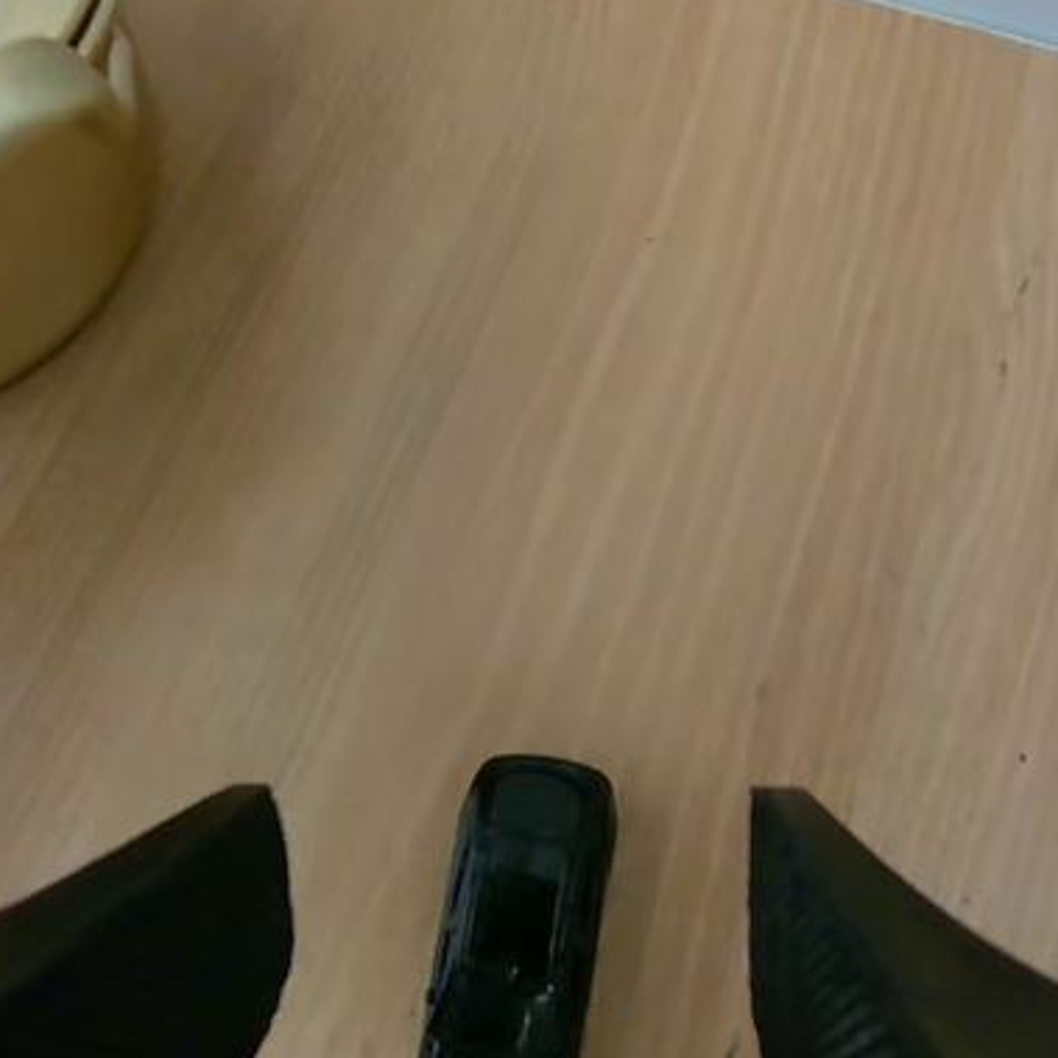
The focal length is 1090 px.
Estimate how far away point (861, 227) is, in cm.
25.5
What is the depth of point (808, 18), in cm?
27.6
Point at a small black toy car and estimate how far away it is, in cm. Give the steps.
Position in the image: (515, 961)
Edge pixels: (437, 951), (594, 976)
Apparent size = √((594 - 437)² + (976 - 951)²) = 159 px
True size ≈ 2.7 cm
Distance = focal length × true size / apparent size = 1090 × 2.7 / 159 = 18.5 cm
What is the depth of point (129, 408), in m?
0.234
